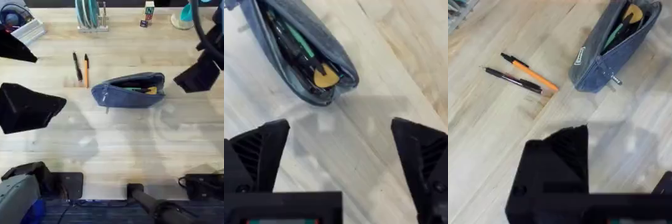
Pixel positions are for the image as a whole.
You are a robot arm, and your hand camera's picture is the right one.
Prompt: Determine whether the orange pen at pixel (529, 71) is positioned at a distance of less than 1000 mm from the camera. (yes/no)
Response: Yes.

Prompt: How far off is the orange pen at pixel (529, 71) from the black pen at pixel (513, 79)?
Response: 40 mm.

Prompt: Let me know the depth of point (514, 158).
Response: 484 mm.

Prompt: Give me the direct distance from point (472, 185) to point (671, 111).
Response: 441 mm.

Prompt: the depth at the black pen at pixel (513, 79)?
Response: 499 mm.

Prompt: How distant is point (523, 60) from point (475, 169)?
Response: 249 mm.

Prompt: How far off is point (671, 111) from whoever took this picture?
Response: 461 mm.

